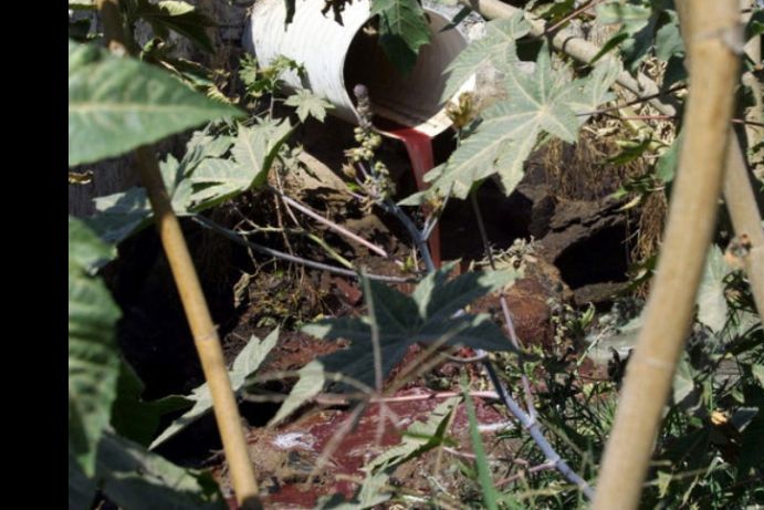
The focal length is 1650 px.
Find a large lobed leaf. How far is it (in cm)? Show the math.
Location: (89, 344)
Edge pixels: (89, 229), (89, 475)
Span in the image = 475 − 229 = 246 px
Actual span ≈ 26.4 cm
Distance from the camera = focal length × actual span / span in the image = 1650 × 26.4 / 246 = 177.1 cm
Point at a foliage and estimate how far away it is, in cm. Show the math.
Location: (520, 122)
Edge pixels: (403, 201), (613, 62)
Span in the image = √((613 − 403)² + (201 − 62)²) = 252 px
Actual span ≈ 37.3 cm
Distance from the camera = focal length × actual span / span in the image = 1650 × 37.3 / 252 = 244.2 cm
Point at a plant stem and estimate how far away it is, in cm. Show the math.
Location: (503, 301)
Edge pixels: (472, 190), (534, 420)
Span in the image = √((534 − 472)² + (420 − 190)²) = 238 px
Actual span ≈ 36.7 cm
Distance from the camera = focal length × actual span / span in the image = 1650 × 36.7 / 238 = 254.4 cm
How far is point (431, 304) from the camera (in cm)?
218.8
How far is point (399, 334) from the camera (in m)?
2.173
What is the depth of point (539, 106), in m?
2.452
